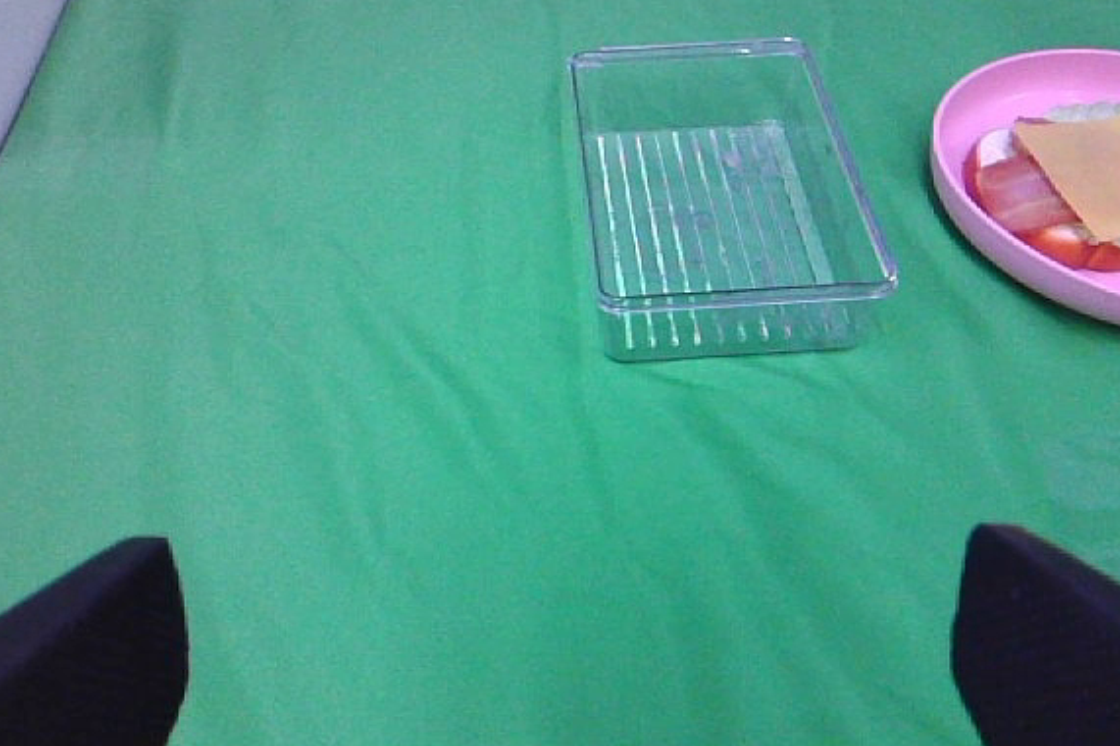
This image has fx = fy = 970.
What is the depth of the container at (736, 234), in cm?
49.9
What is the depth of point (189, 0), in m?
0.66
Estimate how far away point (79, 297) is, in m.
0.49
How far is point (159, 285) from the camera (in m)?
0.49
